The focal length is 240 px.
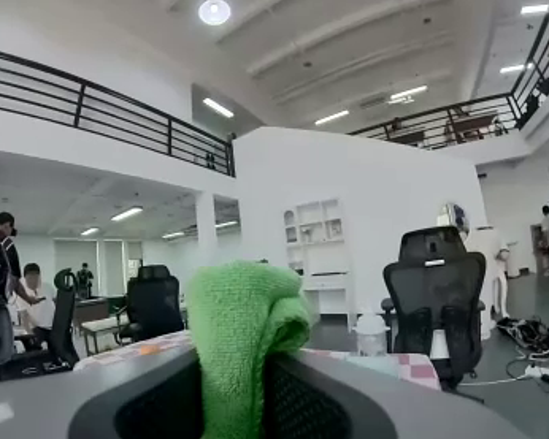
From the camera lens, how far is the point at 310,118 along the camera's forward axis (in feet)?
27.207

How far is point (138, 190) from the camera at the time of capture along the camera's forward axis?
158.20 inches

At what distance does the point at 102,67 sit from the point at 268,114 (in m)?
4.855

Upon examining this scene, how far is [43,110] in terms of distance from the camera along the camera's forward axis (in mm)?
1983

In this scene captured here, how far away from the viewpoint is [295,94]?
714.4cm

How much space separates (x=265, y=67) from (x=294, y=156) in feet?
11.727

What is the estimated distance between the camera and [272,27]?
195.73 inches

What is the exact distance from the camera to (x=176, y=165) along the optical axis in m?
3.539

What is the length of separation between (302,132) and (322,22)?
3.403 meters

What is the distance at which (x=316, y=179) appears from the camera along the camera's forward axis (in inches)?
155.51

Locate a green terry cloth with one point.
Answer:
(240, 351)

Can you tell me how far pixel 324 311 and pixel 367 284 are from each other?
864mm

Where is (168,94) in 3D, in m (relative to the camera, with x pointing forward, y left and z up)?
(3.983, 1.930, 2.411)

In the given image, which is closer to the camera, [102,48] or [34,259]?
[102,48]

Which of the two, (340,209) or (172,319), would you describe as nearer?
(172,319)

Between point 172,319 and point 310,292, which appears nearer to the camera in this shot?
point 172,319

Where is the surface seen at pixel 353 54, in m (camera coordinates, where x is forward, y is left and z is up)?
(5.906, -2.268, 4.552)

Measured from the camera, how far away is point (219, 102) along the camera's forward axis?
6382mm
